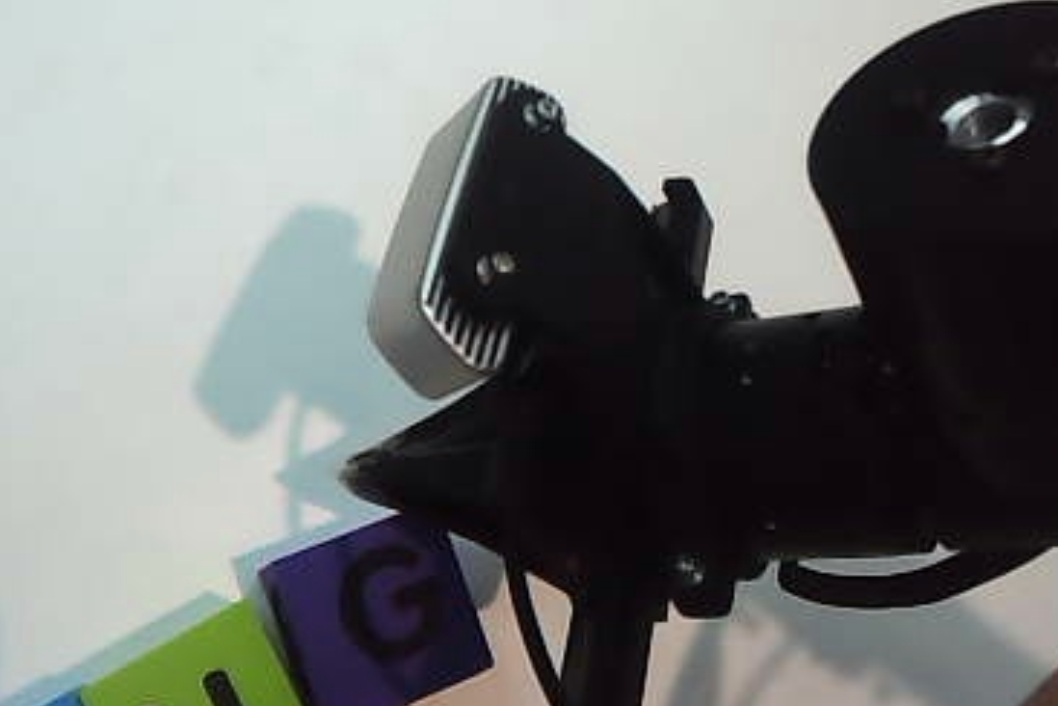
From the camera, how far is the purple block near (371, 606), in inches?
14.5 inches.
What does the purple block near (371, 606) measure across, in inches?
It measures about 2.1 inches.
